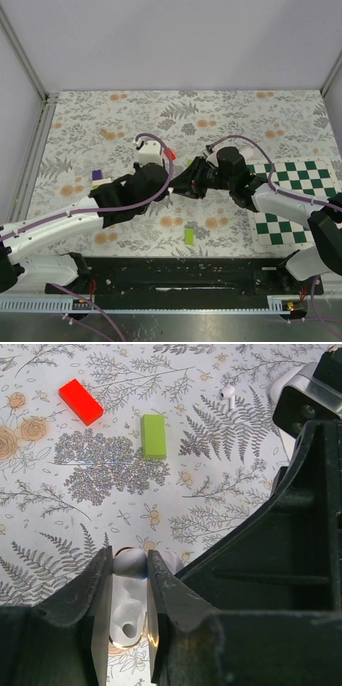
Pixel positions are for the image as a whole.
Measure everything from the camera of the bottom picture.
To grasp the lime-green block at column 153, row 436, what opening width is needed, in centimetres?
2.7 cm

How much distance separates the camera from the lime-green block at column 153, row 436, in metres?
0.351 m

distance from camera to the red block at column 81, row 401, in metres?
0.346 m

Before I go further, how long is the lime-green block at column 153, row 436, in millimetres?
54 mm

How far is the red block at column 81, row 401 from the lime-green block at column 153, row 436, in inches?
3.5 in

